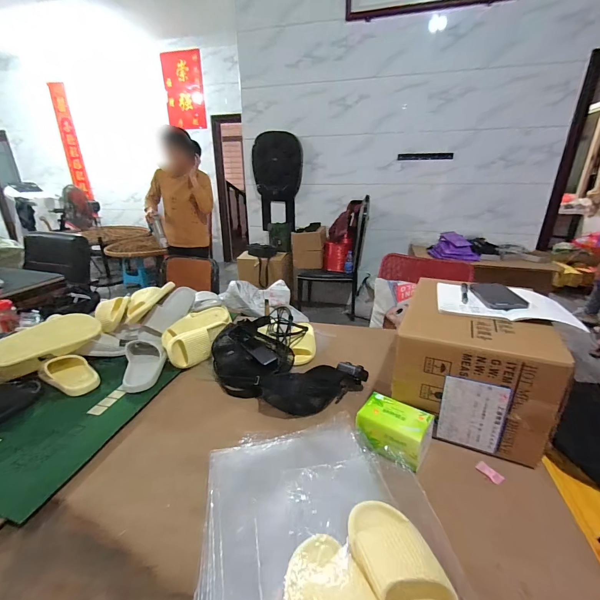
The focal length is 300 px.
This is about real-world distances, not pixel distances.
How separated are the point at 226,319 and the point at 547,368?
0.87 metres

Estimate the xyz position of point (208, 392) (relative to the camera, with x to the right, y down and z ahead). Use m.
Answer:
(-0.242, 0.245, 0.794)

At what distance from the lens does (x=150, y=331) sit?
1025 mm

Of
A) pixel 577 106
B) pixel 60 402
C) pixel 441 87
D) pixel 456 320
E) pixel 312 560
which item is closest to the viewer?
pixel 312 560

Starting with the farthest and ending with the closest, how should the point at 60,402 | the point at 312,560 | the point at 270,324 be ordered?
the point at 270,324
the point at 60,402
the point at 312,560

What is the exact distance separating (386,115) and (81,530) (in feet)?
8.36

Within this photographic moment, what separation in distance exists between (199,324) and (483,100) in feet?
7.50

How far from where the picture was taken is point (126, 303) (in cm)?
97.4

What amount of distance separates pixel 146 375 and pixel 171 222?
54.47 inches

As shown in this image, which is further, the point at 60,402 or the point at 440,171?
the point at 440,171

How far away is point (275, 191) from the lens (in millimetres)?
2465

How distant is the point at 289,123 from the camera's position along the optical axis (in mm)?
2280

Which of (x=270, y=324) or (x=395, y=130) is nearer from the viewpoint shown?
(x=270, y=324)

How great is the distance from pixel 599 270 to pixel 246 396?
2166 millimetres

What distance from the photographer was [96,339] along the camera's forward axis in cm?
93.6

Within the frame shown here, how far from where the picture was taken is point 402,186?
7.647 feet

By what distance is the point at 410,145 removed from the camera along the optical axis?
2.20 m

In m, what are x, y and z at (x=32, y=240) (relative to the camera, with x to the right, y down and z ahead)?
(-1.538, -0.343, 1.731)

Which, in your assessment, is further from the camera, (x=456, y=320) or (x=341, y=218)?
(x=341, y=218)

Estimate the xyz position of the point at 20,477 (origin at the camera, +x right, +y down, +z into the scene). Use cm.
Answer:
(-51.7, 32.8, 55.6)

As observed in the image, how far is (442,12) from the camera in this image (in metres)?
1.85

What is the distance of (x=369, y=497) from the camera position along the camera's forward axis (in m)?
0.51

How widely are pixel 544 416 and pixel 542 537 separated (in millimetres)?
182
